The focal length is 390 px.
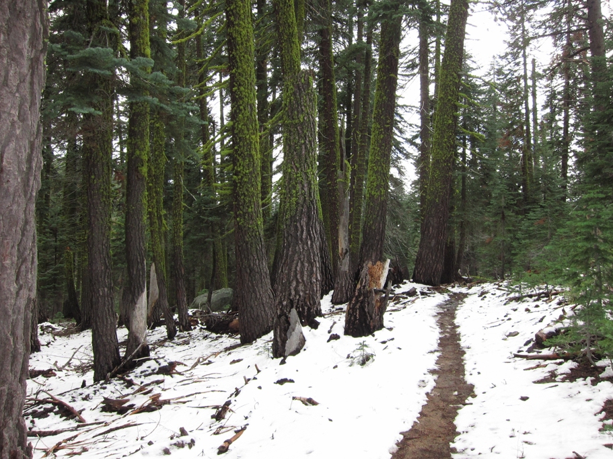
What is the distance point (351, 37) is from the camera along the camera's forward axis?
50.1ft

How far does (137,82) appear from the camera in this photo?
8.20 metres

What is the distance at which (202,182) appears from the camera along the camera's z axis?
1705 centimetres

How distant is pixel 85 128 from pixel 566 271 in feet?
27.8

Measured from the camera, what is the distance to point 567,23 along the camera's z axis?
1198cm

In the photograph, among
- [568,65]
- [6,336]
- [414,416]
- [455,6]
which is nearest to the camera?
[6,336]

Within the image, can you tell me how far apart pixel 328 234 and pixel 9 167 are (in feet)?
36.9

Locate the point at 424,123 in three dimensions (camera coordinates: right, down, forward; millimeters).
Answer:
(4879, -4348, 16125)

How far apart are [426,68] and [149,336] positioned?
14.3m

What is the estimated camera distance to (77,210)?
17509mm

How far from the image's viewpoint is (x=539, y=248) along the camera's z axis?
1369 centimetres

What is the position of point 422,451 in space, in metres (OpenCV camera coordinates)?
(1.12, 2.14, 3.76)

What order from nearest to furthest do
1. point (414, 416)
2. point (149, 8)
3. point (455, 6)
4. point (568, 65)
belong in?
point (414, 416)
point (149, 8)
point (455, 6)
point (568, 65)

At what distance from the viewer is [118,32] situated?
7.69 m

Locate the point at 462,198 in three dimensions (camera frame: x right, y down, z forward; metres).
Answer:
(7.34, -1.45, 18.37)

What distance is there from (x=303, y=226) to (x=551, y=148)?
14.9 m

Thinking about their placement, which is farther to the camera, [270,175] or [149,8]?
[270,175]

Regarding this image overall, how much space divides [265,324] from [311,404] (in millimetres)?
3487

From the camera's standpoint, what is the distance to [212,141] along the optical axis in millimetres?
8637

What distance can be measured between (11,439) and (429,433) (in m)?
3.63

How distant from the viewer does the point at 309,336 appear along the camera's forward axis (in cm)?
693

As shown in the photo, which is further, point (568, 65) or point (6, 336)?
point (568, 65)

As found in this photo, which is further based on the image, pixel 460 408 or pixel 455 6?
pixel 455 6
